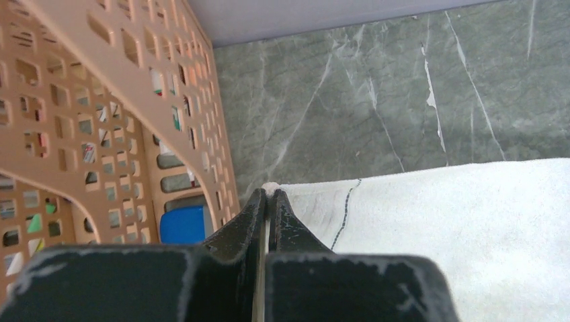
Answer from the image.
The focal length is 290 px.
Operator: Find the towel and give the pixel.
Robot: [470, 229]
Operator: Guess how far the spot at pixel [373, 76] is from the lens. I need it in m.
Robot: 0.291 metres
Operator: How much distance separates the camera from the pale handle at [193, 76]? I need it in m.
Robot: There isn't a pale handle in this view.
